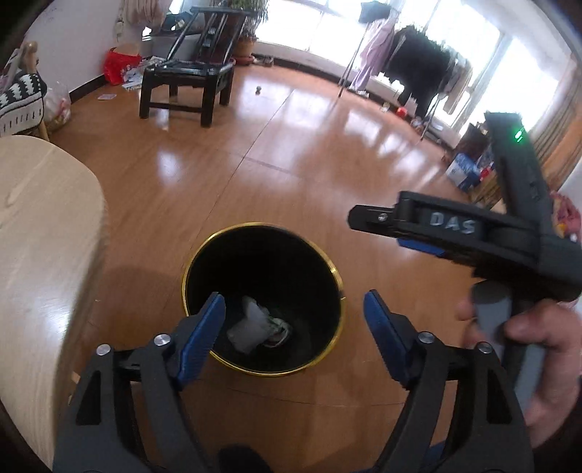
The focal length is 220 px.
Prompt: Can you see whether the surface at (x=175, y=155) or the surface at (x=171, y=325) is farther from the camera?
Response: surface at (x=175, y=155)

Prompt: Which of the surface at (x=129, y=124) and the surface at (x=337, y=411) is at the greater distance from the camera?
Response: surface at (x=129, y=124)

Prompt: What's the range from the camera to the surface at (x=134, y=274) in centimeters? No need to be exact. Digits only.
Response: 48

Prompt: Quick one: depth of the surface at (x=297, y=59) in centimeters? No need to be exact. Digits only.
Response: 222

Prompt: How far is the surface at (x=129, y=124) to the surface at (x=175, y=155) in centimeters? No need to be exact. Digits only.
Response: 43

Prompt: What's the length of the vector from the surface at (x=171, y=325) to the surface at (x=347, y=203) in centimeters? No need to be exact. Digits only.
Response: 78

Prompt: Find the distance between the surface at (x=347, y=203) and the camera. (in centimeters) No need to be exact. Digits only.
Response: 92

